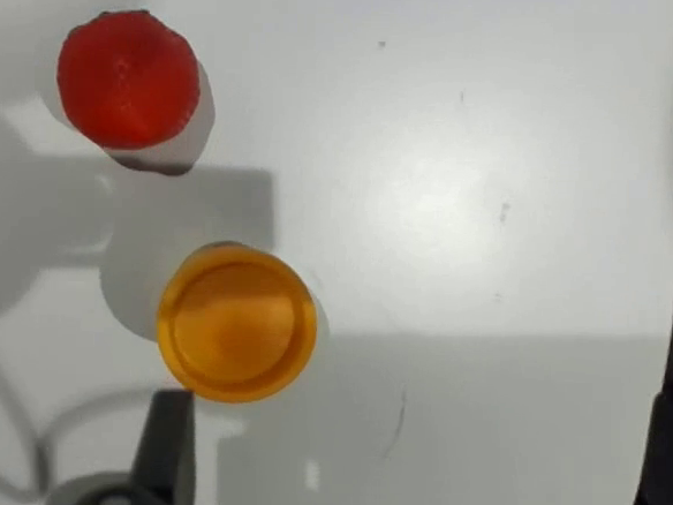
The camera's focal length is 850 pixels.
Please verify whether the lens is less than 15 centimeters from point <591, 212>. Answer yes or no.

no

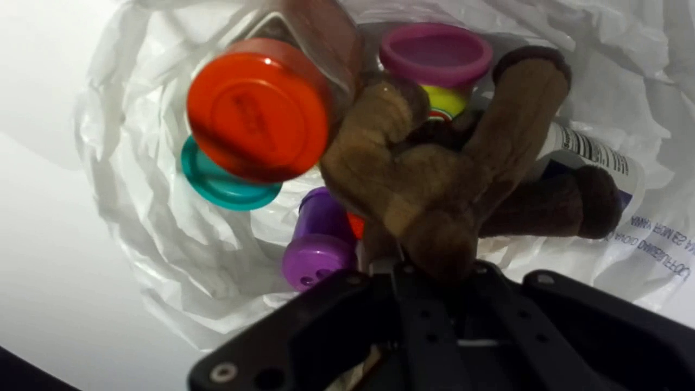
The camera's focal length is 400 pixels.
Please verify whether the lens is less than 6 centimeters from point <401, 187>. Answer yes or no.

no

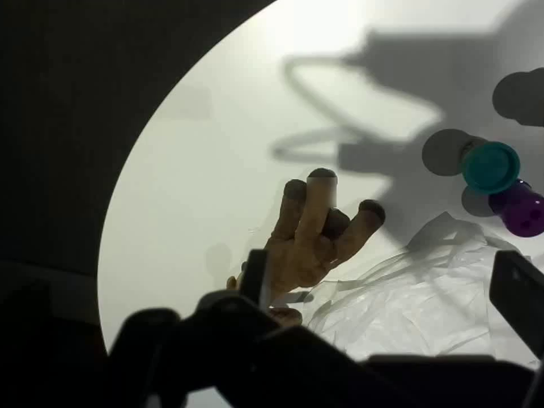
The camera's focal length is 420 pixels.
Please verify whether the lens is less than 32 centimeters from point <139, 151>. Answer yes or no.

no

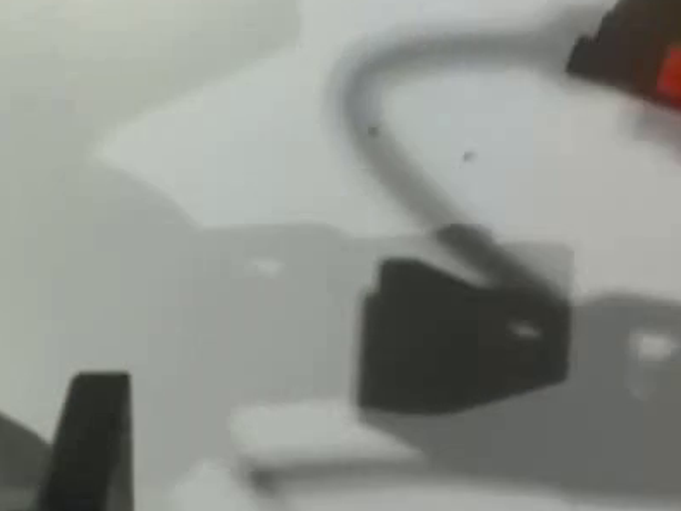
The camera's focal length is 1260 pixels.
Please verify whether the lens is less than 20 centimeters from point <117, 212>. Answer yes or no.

no

